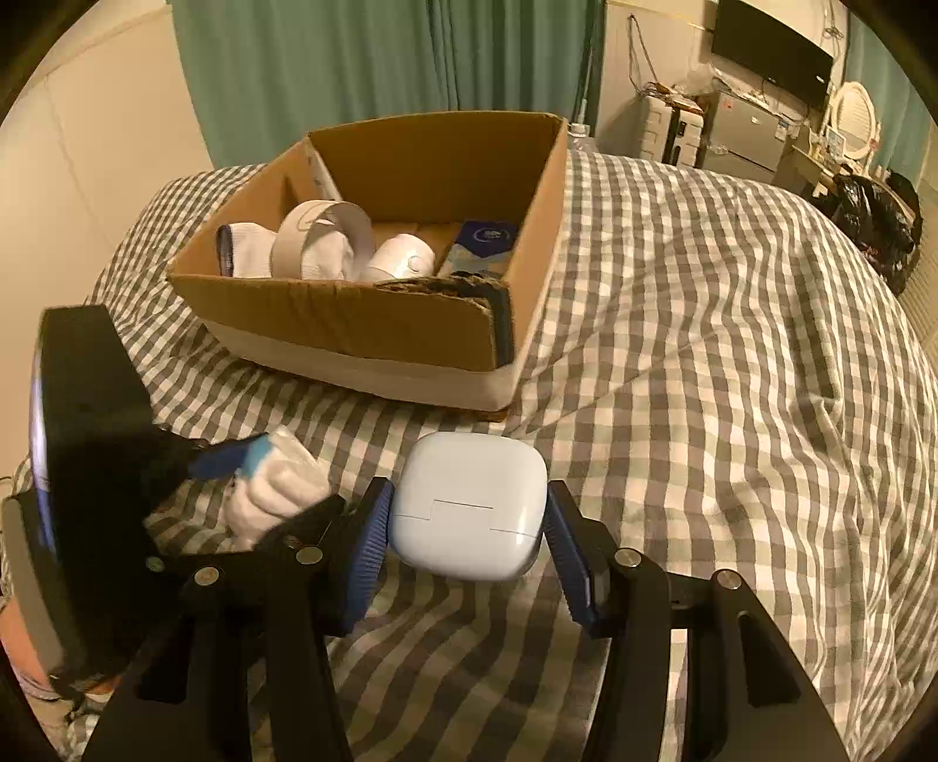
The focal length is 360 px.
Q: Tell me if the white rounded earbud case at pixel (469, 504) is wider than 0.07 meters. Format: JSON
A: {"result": false}
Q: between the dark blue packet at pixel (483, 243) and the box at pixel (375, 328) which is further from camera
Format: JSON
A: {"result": "dark blue packet"}
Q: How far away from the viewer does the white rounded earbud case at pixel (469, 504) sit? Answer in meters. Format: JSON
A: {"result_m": 0.10}
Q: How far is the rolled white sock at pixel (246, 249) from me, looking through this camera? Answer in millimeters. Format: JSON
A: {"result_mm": 200}
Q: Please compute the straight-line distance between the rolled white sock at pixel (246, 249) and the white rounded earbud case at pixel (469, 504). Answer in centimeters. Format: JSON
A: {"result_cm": 23}
